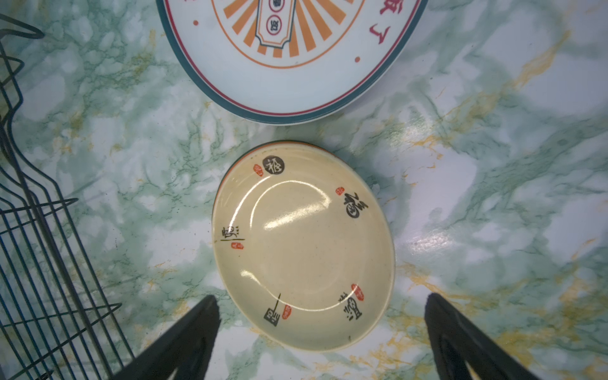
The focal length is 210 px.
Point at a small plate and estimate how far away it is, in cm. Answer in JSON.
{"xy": [305, 251], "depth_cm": 17.7}
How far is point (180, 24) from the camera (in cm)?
14.7
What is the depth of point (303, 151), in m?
0.15
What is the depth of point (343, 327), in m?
0.16
